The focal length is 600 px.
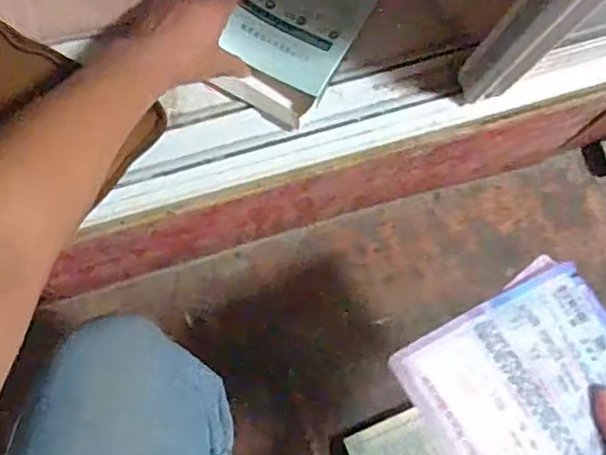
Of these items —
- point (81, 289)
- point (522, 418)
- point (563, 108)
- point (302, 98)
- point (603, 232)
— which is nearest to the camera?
point (522, 418)

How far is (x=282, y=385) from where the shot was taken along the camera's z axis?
72.3 centimetres

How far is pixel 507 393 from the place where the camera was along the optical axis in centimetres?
43.2

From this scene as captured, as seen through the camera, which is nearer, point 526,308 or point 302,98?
point 526,308

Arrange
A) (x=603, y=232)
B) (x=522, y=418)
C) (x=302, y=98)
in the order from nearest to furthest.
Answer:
1. (x=522, y=418)
2. (x=302, y=98)
3. (x=603, y=232)

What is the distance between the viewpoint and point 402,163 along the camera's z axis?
0.608 meters

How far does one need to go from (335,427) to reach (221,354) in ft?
0.511

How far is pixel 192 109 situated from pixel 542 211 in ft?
1.574

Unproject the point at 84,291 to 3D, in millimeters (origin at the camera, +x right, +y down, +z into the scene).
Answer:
(-245, 72, 665)

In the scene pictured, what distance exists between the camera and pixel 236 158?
530 millimetres

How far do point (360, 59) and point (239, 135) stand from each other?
134mm

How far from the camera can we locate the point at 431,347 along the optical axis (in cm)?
44.4

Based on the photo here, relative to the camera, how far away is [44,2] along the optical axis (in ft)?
1.593

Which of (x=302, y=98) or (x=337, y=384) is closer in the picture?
(x=302, y=98)

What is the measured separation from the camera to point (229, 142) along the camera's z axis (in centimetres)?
52.9

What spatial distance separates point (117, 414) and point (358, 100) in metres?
0.330

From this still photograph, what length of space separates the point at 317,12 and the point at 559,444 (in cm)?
38.3

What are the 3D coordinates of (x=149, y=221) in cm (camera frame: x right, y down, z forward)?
(-14.3, -0.5, 55.0)

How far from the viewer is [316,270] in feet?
2.428

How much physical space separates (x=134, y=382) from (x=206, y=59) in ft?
0.836

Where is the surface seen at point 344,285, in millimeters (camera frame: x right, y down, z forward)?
(49, 70, 739)

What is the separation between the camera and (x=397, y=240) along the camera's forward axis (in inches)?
29.83

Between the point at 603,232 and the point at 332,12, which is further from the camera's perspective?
the point at 603,232
